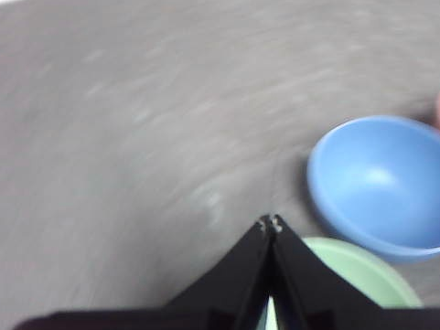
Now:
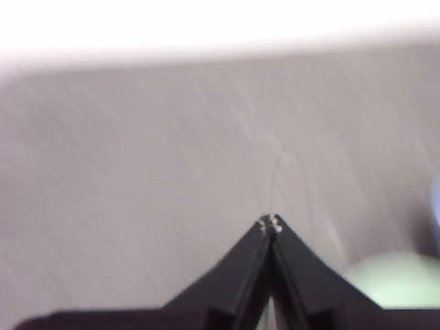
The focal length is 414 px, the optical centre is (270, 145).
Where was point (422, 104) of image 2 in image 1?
[290, 35]
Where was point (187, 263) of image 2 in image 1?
[59, 292]
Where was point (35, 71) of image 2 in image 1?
out of view
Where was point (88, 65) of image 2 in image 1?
out of view
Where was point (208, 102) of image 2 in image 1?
[45, 71]
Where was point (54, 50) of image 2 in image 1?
out of view
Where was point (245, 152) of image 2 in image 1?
[104, 131]
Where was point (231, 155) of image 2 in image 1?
[88, 140]
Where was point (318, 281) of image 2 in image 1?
on the gripper
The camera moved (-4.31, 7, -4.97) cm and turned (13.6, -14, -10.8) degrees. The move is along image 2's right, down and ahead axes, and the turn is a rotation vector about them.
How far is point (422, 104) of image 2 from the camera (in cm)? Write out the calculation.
Same point in image 1: (290, 35)
Lens distortion: small
Without the rotation = (290, 35) rotated by (-13.6, 14, 10.8) degrees = (404, 148)
Disparity in y = 148 − 104 = 44 px
Pixels from centre = 148 − 145 = 3 px
Depth = (focal length × move down − pixels from centre × move ahead) / disparity = (414 × 7 − 3 × (-4.97)) / 44 = (2898 − (-14.91)) / 44 = 2912.91 / 44 = 66.2 cm
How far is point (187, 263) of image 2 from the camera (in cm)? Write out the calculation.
Same point in image 1: (59, 292)
Lens distortion: small
Without the rotation = (59, 292) rotated by (-13.6, 14, 10.8) degrees = (127, 358)
Disparity in y = 358 − 263 = 95 px
Pixels from centre = 358 − 145 = 213 px
Depth = (focal length × move down − pixels from centre × move ahead) / disparity = (414 × 7 − 213 × (-4.97)) / 95 = (2898 − (-1058.61)) / 95 = 3956.61 / 95 = 41.6 cm
